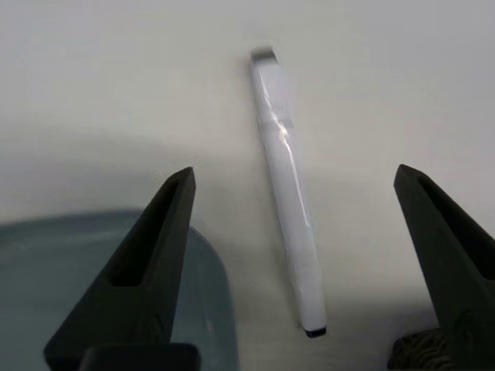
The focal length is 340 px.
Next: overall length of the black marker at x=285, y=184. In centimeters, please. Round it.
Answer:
My estimate is 16 cm.
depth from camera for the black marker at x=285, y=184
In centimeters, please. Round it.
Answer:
About 18 cm from the camera.
